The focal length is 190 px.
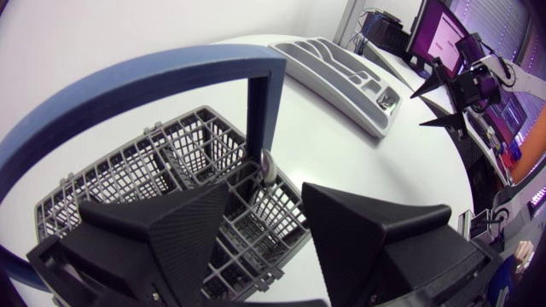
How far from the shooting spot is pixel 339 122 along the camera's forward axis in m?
0.392

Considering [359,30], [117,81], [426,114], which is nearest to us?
[117,81]

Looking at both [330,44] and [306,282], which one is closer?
[306,282]

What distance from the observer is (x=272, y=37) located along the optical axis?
66.2cm

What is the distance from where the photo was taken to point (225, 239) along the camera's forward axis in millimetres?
109

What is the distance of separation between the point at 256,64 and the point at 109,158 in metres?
0.141

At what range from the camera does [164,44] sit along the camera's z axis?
44.0cm

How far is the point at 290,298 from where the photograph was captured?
0.170 m

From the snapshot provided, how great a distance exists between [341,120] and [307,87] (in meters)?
0.123

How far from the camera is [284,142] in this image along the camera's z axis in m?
0.326

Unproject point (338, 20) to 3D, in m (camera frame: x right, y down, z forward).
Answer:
(0.499, -0.805, 1.071)

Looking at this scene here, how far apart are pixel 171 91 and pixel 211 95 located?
1.117 feet

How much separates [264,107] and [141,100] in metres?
0.066

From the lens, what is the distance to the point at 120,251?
0.107ft

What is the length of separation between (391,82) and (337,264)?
807mm

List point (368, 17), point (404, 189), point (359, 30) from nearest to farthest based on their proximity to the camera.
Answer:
point (404, 189), point (368, 17), point (359, 30)

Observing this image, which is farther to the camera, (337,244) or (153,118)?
(153,118)

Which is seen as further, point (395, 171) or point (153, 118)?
point (395, 171)

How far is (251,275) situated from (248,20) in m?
0.726

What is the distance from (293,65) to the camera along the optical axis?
439mm

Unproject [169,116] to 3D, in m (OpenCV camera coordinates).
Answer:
(-0.173, -0.041, 0.319)

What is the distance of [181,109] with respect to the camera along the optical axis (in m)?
0.334

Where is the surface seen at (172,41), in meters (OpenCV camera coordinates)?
(-0.262, -0.277, 0.454)
